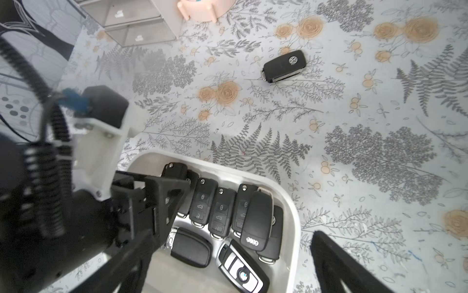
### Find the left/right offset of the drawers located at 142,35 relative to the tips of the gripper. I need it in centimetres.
19.4 to the left

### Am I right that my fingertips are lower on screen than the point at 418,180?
yes

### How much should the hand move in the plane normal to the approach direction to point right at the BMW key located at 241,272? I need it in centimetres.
1.2 to the right, 14.7 down

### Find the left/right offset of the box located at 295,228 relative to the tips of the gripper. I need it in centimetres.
6.5 to the right

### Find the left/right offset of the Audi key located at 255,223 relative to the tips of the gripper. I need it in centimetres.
2.9 to the right

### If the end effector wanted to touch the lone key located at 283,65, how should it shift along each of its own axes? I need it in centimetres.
8.0 to the right, 7.9 up, 22.3 forward

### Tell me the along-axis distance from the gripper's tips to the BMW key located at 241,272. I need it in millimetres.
62

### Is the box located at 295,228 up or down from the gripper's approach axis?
down

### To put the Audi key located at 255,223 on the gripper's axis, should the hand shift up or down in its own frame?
down

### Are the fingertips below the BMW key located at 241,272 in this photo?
no

